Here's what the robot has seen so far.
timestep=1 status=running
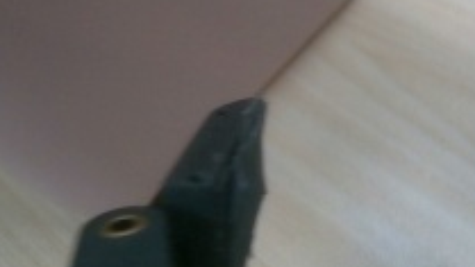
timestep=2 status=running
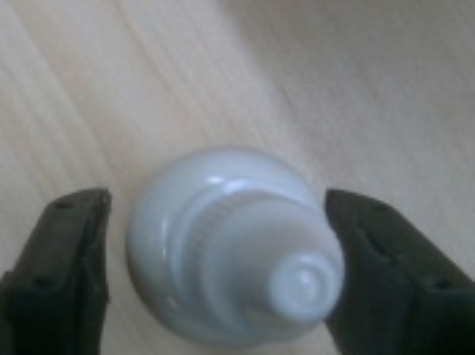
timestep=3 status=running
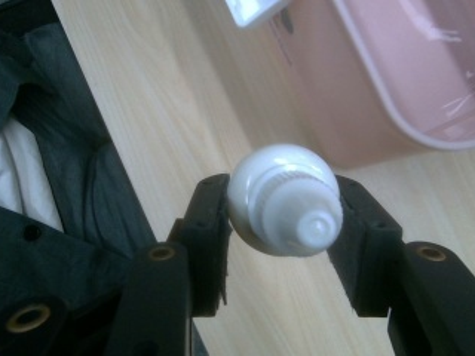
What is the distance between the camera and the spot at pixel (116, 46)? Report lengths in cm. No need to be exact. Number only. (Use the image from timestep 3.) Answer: 25
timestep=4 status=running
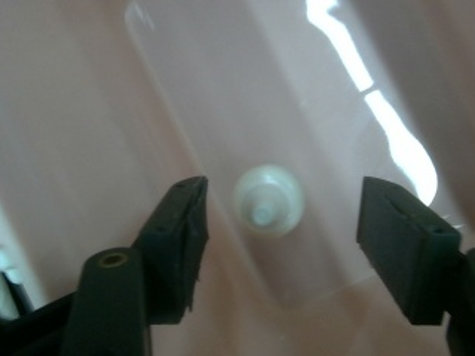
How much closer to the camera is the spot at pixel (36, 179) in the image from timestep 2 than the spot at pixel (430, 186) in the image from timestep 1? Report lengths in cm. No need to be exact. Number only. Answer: 2
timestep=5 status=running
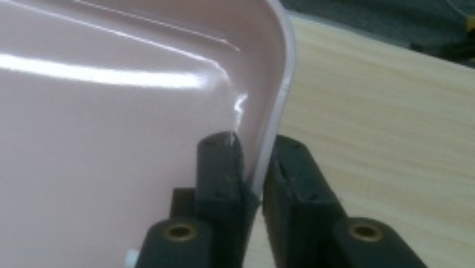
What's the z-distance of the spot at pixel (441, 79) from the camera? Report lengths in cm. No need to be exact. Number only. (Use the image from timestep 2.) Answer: 15
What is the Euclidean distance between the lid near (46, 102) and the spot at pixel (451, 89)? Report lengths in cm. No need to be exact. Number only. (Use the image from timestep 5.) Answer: 28
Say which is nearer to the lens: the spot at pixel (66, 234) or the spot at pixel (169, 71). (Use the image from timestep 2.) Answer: spot at pixel (66, 234)
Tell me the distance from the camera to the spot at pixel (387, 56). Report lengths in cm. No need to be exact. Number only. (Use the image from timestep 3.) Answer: 24
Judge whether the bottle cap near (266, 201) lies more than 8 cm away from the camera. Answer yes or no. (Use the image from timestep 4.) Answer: yes
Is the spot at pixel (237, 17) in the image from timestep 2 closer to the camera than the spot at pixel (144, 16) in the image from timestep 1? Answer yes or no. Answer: no
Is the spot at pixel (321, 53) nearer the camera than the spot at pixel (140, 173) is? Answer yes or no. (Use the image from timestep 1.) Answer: no
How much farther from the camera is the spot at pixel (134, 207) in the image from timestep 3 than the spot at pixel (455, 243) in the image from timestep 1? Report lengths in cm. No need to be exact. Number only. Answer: 21
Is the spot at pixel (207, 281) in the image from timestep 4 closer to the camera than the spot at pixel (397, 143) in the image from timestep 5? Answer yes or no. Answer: yes
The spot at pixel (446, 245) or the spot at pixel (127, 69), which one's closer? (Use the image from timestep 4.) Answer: spot at pixel (446, 245)
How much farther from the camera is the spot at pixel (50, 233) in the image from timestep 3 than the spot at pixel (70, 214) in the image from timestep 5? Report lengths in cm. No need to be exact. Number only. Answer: 17
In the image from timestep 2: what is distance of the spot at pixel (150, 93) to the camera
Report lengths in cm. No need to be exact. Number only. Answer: 14
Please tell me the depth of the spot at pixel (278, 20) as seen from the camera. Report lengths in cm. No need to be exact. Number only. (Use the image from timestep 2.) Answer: 14
